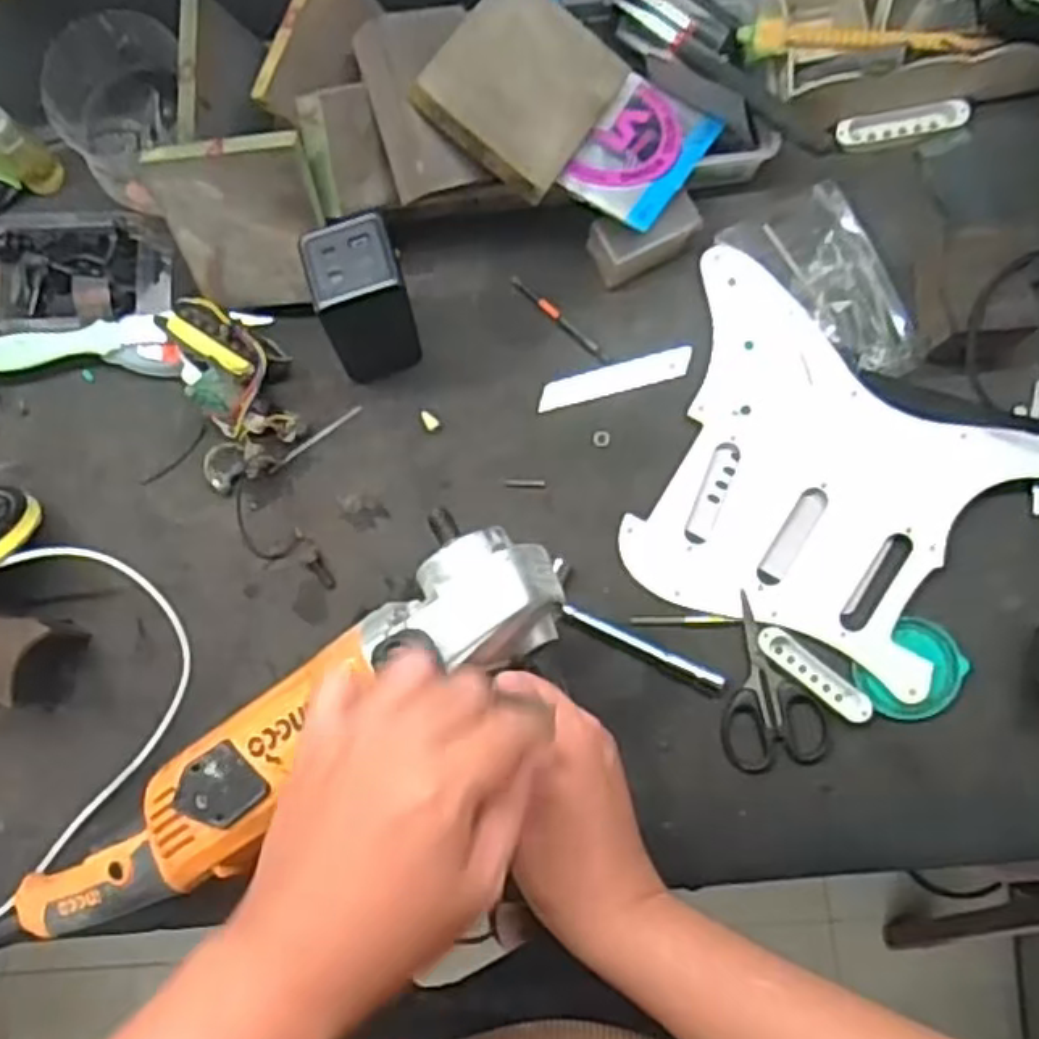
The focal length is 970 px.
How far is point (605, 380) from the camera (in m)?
0.650
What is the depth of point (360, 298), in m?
0.580
